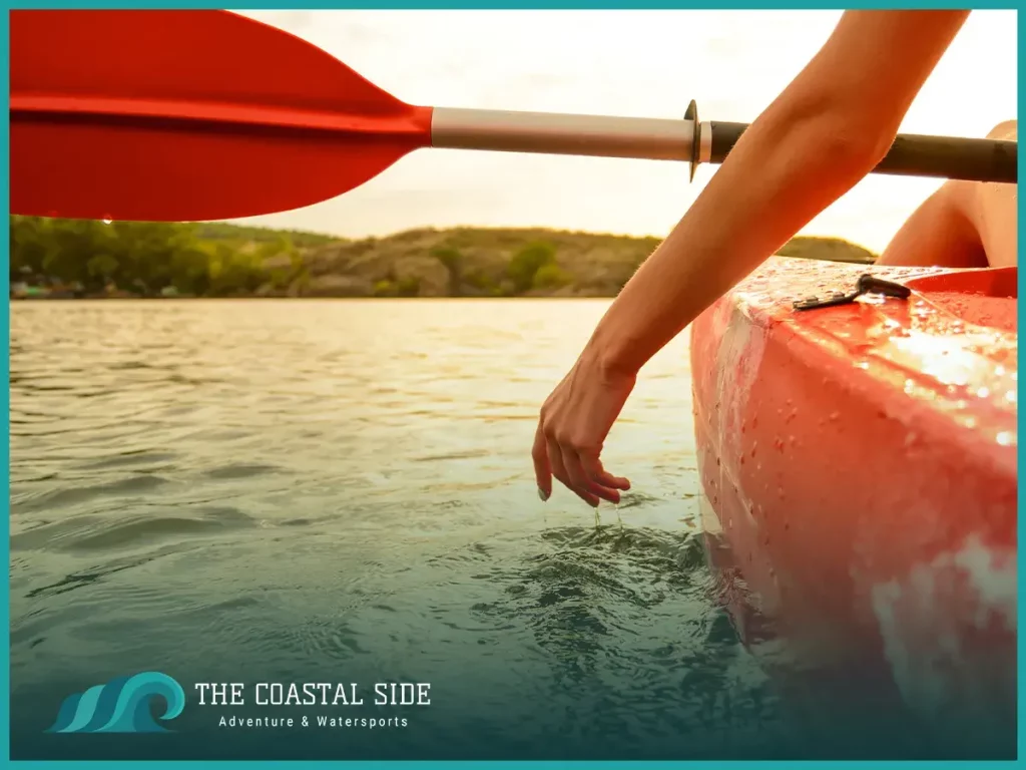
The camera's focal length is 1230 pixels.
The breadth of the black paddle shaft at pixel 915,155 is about 0.030 metres.
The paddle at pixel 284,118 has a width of 0.162 metres.
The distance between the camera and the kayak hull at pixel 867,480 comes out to 0.684 metres.
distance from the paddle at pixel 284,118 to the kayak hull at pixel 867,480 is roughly 0.650 metres
